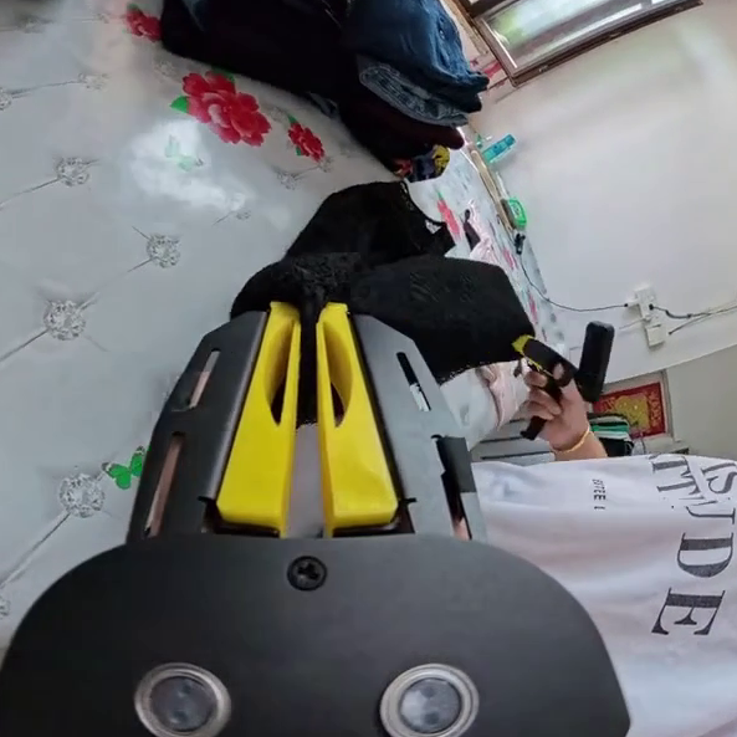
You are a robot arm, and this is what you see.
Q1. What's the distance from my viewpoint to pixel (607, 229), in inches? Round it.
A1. Its depth is about 67 in.

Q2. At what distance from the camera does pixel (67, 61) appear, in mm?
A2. About 182 mm.

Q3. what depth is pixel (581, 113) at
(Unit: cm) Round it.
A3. It's about 156 cm away.

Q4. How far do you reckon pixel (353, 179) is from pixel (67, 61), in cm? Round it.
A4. Just about 51 cm.

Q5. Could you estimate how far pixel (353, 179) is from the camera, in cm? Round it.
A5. I'd say 59 cm.

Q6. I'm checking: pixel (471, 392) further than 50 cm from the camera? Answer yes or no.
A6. Yes

